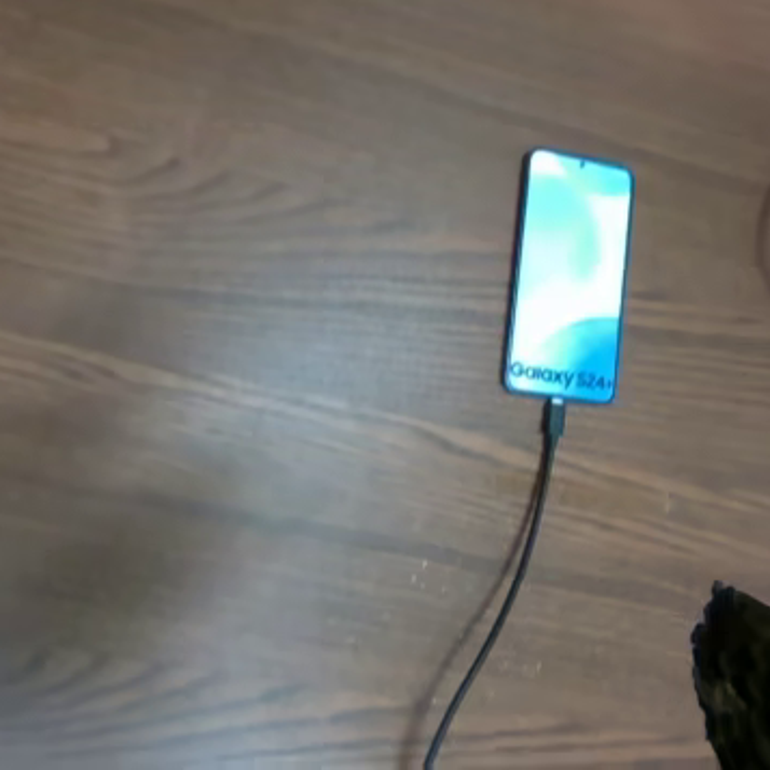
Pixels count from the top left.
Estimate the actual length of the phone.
Around 15.5 cm, longest side.
